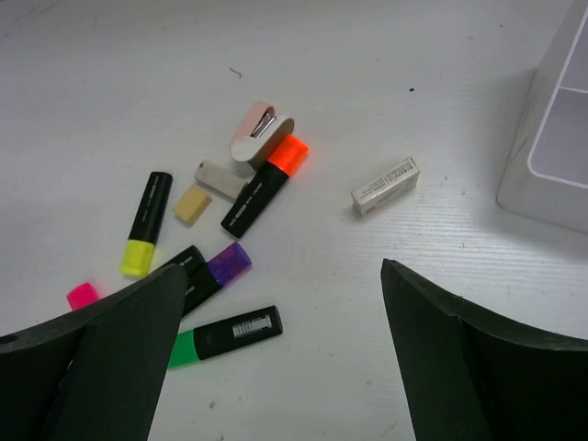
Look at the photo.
how much distance between gripper fingers and the beige eraser @ <195, 201>
Answer in a sentence.
=> Right now, the beige eraser @ <195, 201> is 0.216 m from the gripper tips.
Does the white organiser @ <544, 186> appear on the left or right relative to the tool tip? Answer in a sentence.
=> With respect to the fingers, the white organiser is located on the right.
